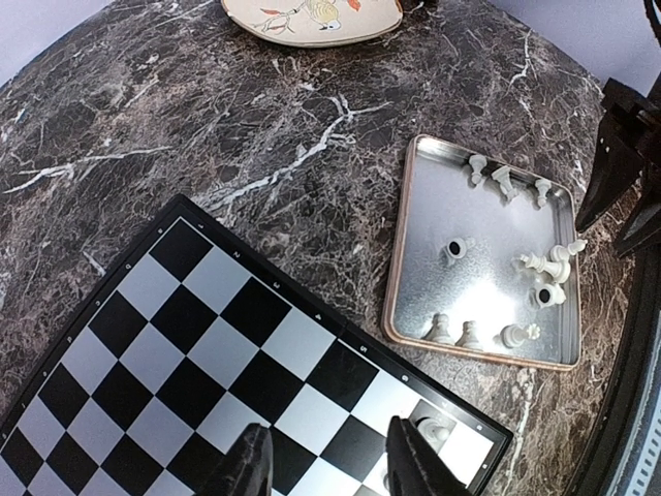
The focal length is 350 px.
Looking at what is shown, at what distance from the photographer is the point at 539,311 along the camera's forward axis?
0.24 m

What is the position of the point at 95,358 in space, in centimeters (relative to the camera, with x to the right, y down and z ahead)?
(-14.0, 6.7, 18.2)

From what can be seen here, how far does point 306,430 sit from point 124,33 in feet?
1.41

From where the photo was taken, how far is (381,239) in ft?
0.82

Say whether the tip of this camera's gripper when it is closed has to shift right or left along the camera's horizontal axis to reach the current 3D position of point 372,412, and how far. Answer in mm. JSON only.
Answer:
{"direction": "right", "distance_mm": 27}

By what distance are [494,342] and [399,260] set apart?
9.4 cm

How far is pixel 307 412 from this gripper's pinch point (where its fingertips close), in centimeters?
10.4

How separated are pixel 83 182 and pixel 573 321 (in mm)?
418

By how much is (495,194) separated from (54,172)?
381mm

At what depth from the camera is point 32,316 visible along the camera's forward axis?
19.8 cm

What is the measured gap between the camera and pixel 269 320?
20.5 cm

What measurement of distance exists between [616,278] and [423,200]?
0.730 ft

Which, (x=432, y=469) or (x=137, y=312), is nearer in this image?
(x=432, y=469)

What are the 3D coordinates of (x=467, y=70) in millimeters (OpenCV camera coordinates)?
(163, -199, 339)

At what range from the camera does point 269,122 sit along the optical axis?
0.911ft

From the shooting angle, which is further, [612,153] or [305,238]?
[305,238]

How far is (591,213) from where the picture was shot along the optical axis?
0.608 ft

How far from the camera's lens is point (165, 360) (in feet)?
0.62

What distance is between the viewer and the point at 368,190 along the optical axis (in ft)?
0.87

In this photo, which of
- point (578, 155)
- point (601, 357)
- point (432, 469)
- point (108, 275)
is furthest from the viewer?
point (578, 155)

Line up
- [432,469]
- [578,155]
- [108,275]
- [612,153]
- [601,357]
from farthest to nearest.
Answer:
[578,155], [601,357], [108,275], [612,153], [432,469]

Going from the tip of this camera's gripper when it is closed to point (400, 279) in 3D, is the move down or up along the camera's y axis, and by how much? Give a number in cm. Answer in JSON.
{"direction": "up", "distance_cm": 3.3}

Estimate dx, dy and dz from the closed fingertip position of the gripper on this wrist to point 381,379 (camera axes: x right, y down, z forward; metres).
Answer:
(0.033, 0.023, 0.107)

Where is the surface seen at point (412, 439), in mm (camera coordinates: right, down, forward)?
(22, 46, 76)

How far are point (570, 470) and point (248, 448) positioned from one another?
284mm

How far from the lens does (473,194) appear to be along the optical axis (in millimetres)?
274

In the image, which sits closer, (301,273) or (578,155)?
(301,273)
